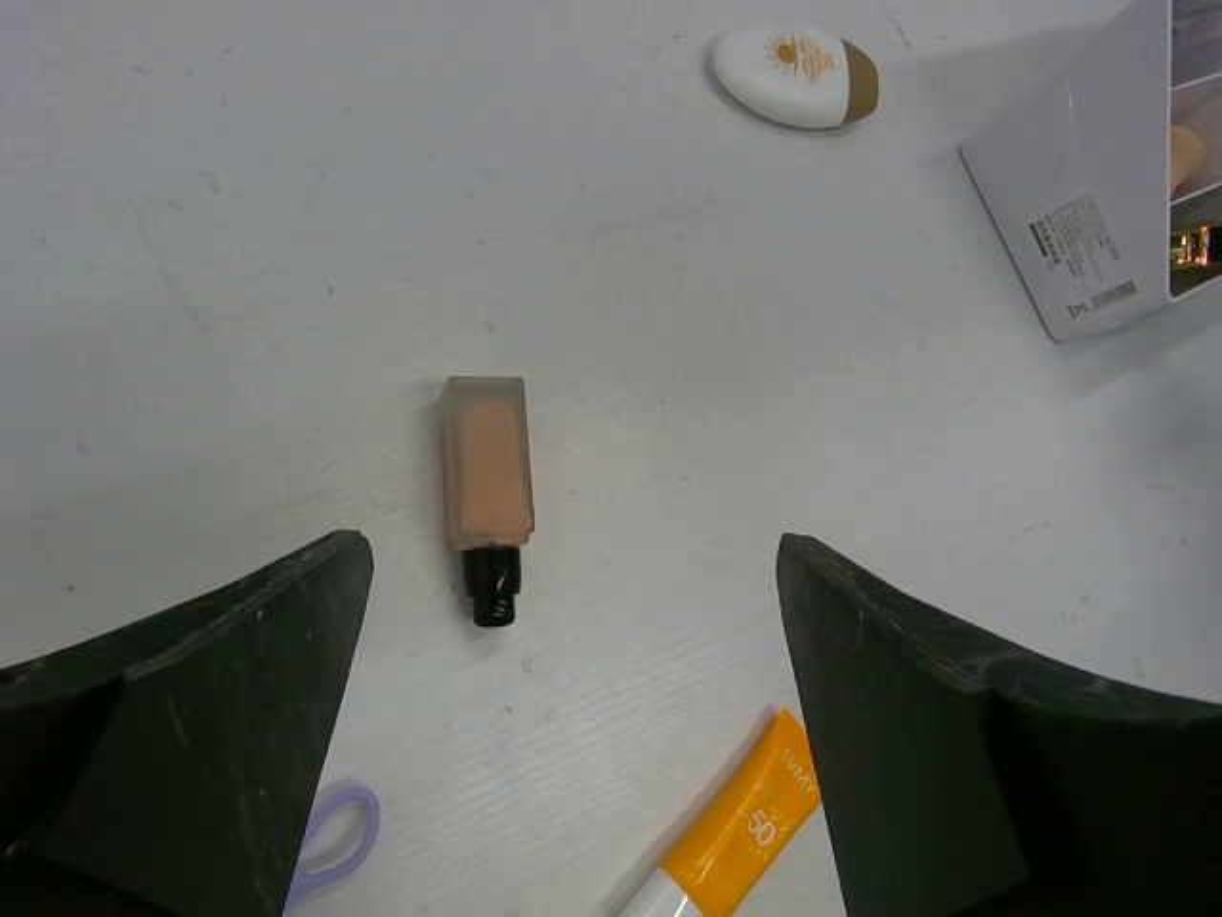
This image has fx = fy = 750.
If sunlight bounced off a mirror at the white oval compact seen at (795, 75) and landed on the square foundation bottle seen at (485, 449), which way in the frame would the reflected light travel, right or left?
Left.

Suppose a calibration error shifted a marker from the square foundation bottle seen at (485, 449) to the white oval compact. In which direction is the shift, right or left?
Right.

